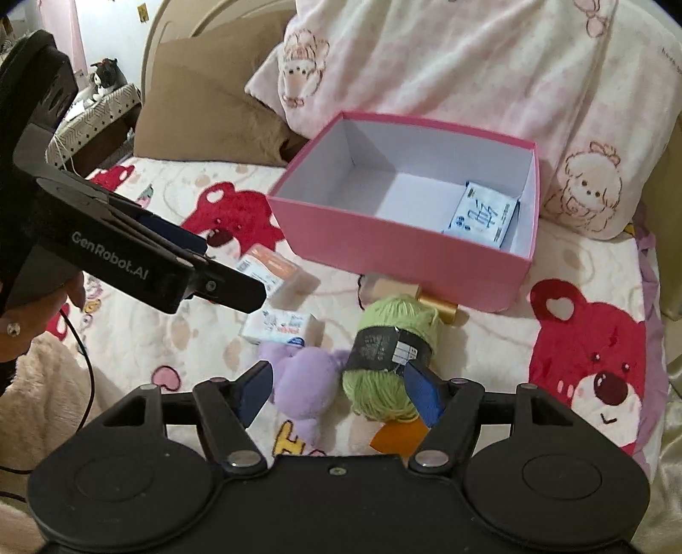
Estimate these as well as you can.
Along the camera's viewing axis, pixel column 509, row 499 is 41 mm out.
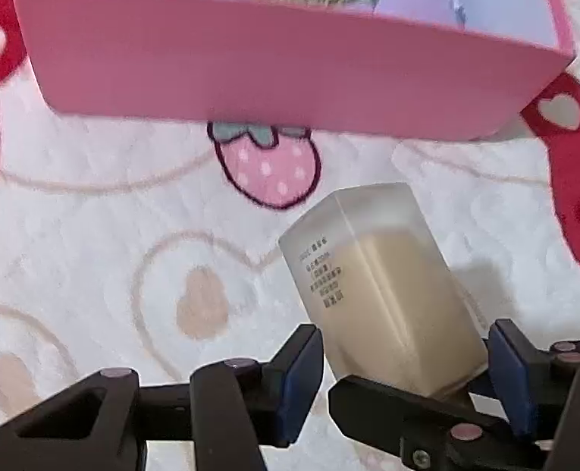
Along the camera's viewing axis, pixel column 305, row 227 is 162 mm out.
